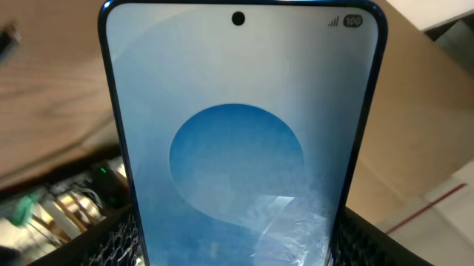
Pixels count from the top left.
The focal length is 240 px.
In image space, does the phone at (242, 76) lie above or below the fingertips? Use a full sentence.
In the image, the phone at (242, 76) is above the fingertips.
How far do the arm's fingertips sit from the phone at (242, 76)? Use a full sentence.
The gap from the gripper tips to the phone at (242, 76) is around 5.7 centimeters.
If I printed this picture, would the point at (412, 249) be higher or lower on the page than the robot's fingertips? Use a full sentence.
The point at (412, 249) is lower in the picture.
